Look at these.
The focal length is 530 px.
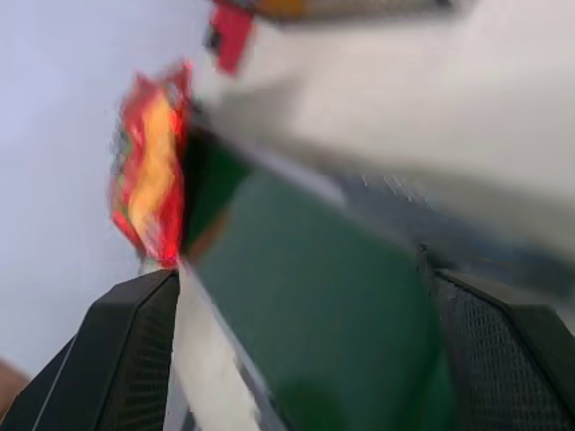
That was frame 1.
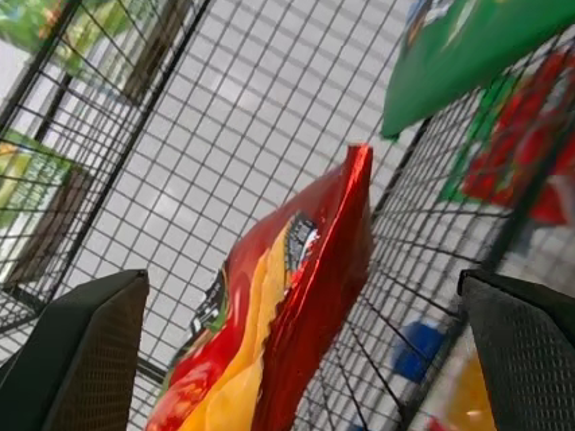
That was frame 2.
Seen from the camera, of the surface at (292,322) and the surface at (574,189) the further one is the surface at (574,189).
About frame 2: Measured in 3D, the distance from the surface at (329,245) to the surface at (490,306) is 3 cm.
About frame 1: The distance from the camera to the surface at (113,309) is 8 cm.
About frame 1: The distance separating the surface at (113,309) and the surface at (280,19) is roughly 44 cm.
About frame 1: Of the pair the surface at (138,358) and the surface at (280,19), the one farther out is the surface at (280,19).
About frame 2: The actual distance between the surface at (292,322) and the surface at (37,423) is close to 6 cm.
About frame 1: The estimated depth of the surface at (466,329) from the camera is 9 cm.
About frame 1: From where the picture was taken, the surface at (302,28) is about 46 cm away.
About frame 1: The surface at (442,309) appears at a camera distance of 10 cm.
